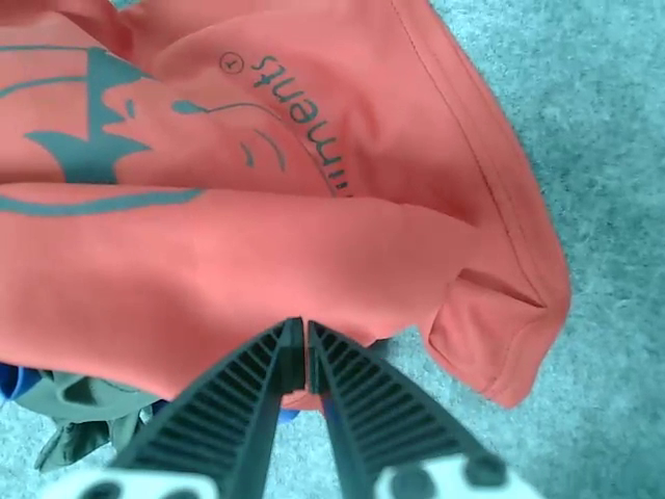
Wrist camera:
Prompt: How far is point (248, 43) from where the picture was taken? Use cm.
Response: 22.4 centimeters

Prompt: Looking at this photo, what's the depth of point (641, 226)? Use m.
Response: 0.219 meters

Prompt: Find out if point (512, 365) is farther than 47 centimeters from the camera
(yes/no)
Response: No

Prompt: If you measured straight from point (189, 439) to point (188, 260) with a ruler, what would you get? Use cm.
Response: 6.3 centimeters

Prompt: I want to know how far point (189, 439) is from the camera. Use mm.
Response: 85 millimeters

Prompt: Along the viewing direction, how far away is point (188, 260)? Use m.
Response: 0.137 meters

